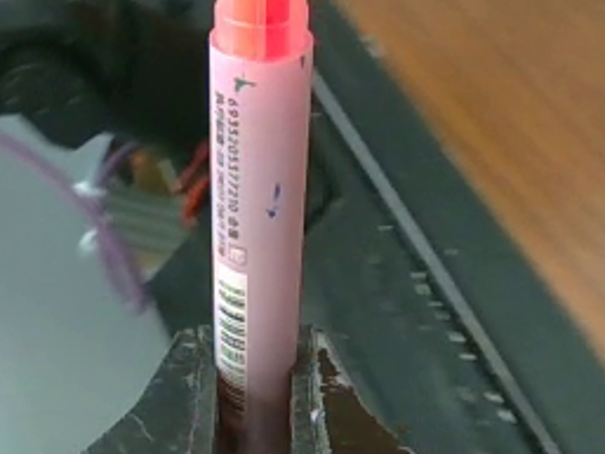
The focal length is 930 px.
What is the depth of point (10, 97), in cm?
35.8
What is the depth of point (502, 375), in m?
0.324
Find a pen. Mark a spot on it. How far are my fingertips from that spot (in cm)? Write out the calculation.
Where the fingertips would meet: at (257, 352), depth ≈ 14.9 cm
Pen: at (260, 38), depth ≈ 9.4 cm
Ahead = object depth - fingertip depth = 9.4 - 14.9 = -5.5 cm
Right of the fingertips ≈ 0.1 cm
Down from the fingertips ≈ -3.8 cm
Straight-line distance = √(ahead² + right² + down²) = √((-5.5)² + 0.1² + (-3.8)²) = 6.7 cm
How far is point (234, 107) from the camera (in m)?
0.099
